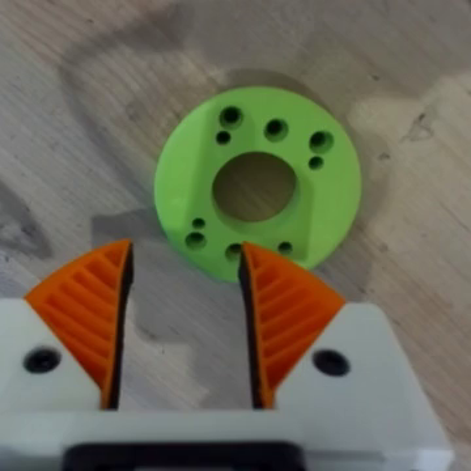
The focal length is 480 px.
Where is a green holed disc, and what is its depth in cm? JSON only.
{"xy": [264, 119], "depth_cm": 19.6}
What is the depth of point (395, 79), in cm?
20.5
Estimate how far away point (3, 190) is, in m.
0.237
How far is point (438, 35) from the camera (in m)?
0.197
